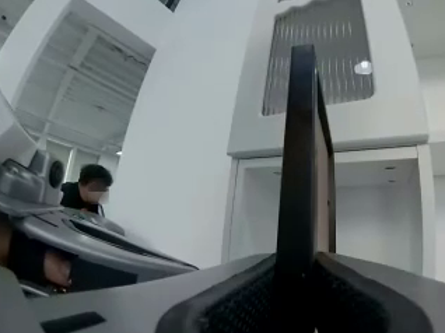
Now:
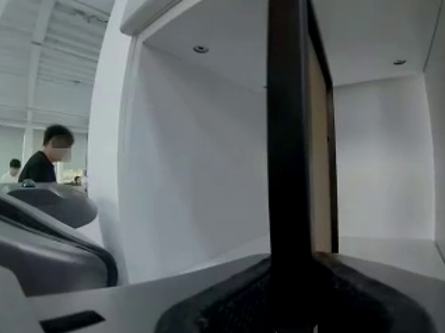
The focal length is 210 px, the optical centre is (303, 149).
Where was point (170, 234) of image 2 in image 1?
hidden
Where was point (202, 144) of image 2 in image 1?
[268, 224]
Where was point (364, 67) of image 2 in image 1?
[369, 180]
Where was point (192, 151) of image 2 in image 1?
[263, 229]
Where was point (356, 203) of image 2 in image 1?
hidden
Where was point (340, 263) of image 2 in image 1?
on the gripper
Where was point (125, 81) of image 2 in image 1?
[231, 187]
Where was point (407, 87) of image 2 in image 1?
[398, 189]
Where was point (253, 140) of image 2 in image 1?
hidden
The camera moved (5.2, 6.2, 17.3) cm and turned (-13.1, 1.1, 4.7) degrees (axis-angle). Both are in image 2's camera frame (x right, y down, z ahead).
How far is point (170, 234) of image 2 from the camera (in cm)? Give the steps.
Match in image 1: hidden, so can't triangulate
Depth by eye ≈ 18.2 cm
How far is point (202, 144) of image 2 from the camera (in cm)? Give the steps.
Match in image 1: (268, 224)
Lens distortion: too large to triangulate
Depth by eye ≈ 23.2 cm
